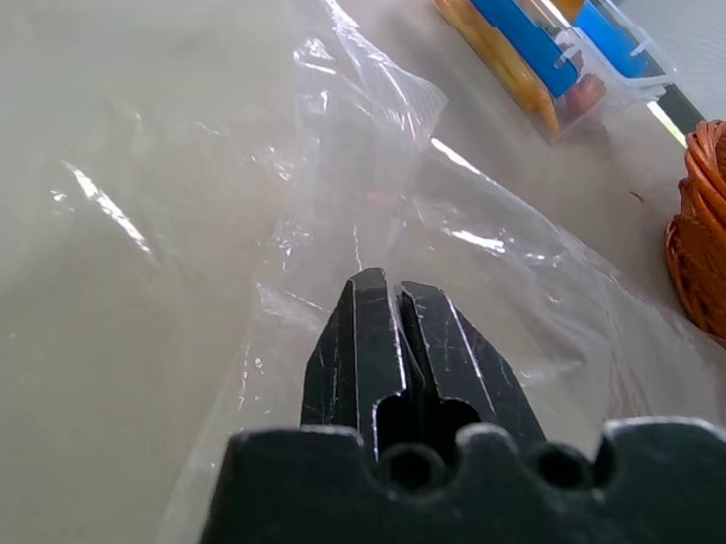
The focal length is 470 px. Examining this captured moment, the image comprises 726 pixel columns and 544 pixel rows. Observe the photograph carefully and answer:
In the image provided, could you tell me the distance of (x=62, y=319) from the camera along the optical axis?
4.92 inches

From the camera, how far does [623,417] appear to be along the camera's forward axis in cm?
21.3

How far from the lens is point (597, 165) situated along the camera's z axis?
32.5cm

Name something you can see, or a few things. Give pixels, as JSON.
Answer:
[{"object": "clear plastic bag", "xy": [375, 189]}]

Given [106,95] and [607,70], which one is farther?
[607,70]

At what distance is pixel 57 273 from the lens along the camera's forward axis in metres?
0.130

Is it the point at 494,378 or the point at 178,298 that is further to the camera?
the point at 178,298

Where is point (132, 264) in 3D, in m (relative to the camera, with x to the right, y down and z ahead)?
(-0.070, -0.002, 0.139)

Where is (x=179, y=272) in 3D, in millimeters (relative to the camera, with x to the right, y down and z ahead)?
(-57, 0, 143)

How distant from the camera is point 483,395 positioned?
0.066 metres

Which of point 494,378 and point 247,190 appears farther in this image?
point 247,190

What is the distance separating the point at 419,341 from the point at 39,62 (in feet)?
0.568

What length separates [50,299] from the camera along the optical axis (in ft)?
0.413

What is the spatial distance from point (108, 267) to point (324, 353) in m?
0.094

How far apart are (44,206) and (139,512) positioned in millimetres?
92

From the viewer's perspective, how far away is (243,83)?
0.646 ft

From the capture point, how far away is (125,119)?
16.3 cm

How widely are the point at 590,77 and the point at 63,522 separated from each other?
1.070 feet
